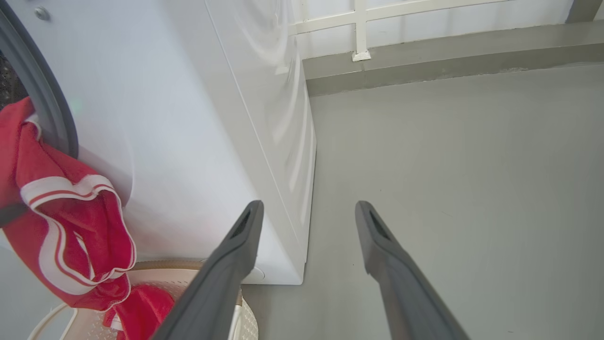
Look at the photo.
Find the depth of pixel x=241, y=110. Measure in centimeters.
20.6 centimeters.
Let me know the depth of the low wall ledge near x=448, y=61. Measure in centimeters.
77.6 centimeters.
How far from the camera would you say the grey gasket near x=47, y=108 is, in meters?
0.196 meters.
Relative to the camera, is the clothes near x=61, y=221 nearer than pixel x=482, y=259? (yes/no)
Yes.
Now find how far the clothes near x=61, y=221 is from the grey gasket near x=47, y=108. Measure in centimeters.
11.3 centimeters.
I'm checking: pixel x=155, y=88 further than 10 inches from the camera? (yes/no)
No.
